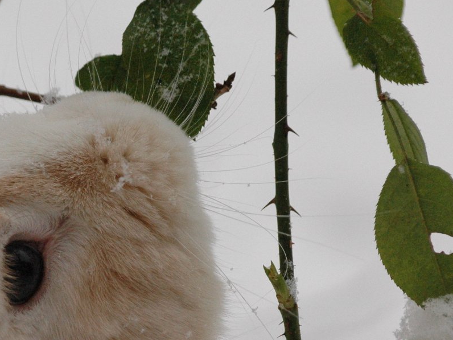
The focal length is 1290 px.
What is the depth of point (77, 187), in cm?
35.6
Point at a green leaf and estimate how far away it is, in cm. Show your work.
Location: (413, 230)
Edges: (404, 164), (446, 295)
Span in the image = sqrt((446 - 404)**2 + (295 - 164)**2) = 138 px
Actual span ~ 3.1 cm
Depth = focal length * actual span / span in the image = 1290 * 3.1 / 138 = 29.0 cm
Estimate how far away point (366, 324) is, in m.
0.43
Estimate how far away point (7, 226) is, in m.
0.34
